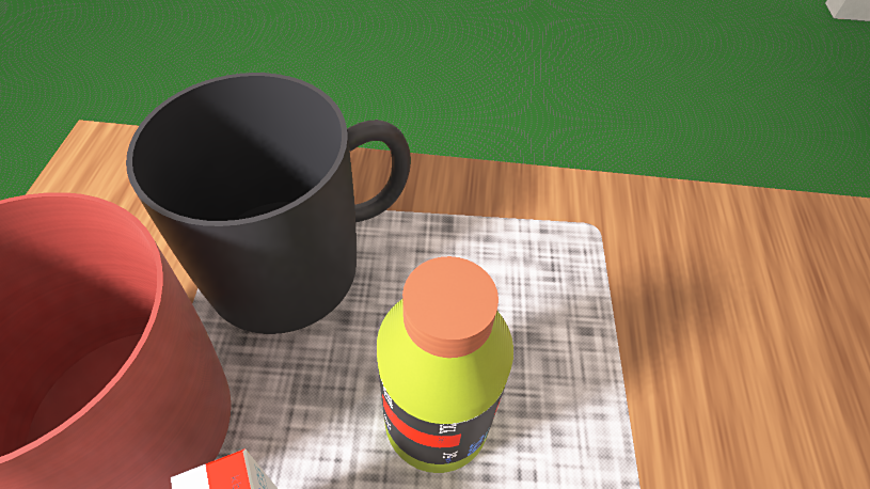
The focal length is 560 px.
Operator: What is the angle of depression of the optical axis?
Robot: 54 deg
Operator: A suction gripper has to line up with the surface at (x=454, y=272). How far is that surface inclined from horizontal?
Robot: 0 deg
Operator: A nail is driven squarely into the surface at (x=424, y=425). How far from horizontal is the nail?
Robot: 0 deg
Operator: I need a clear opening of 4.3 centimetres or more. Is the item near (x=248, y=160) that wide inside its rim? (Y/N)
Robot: Y
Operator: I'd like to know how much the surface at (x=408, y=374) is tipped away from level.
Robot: 62 deg
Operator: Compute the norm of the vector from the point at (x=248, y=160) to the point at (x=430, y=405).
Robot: 18.2 centimetres
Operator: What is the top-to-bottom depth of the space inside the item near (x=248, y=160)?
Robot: 9.0 centimetres
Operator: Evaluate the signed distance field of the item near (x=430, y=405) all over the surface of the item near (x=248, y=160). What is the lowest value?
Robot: 5.1 centimetres
